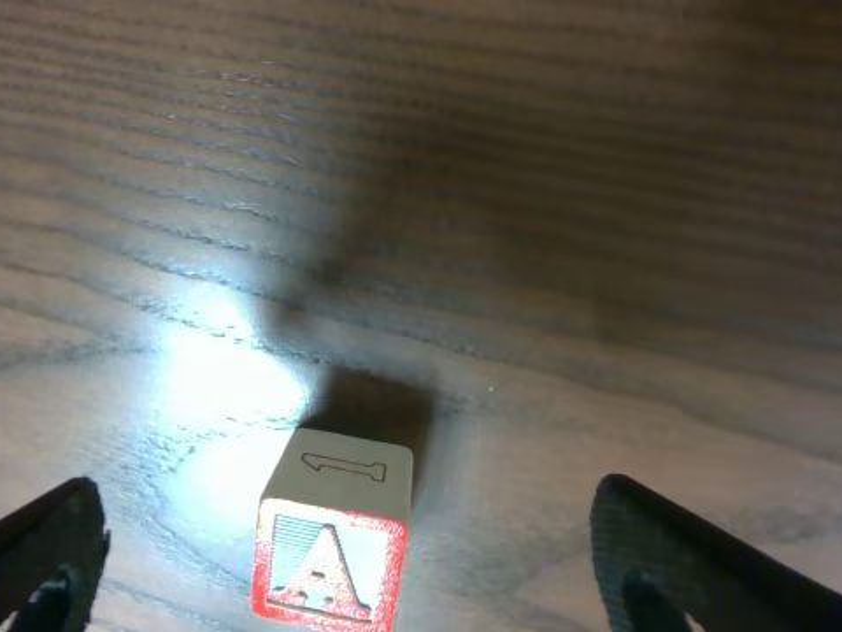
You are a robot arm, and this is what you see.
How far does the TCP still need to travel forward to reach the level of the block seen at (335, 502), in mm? Roughly 14 millimeters ahead of the tips.
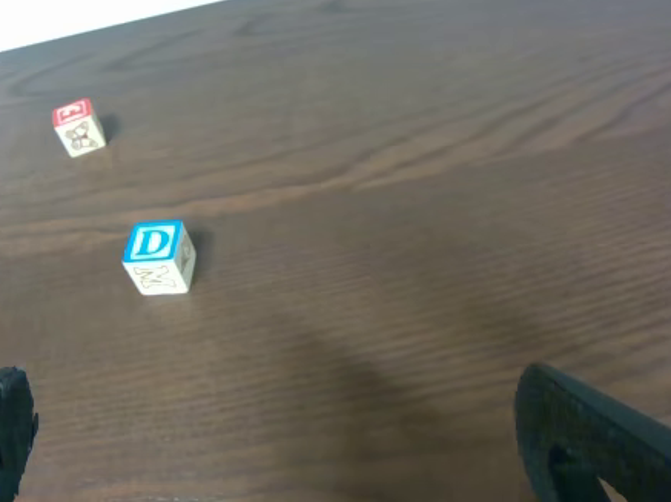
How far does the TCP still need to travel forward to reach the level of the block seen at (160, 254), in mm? Roughly 166 millimeters ahead of the tips.
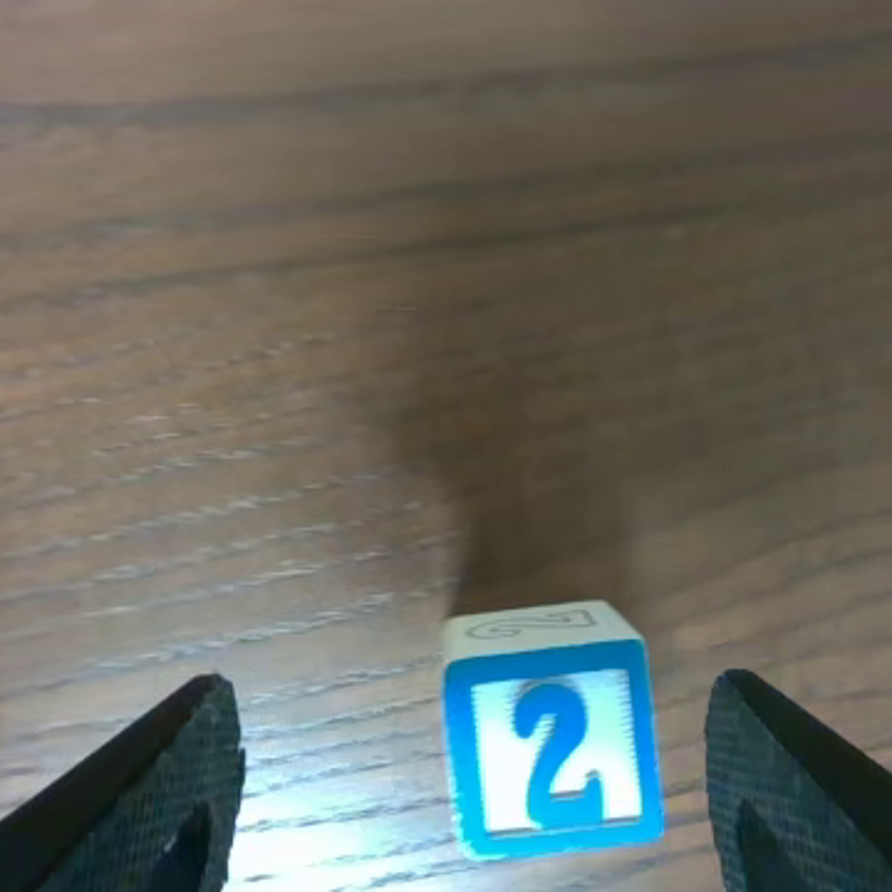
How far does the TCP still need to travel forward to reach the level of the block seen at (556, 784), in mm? Roughly 9 millimeters ahead of the tips.
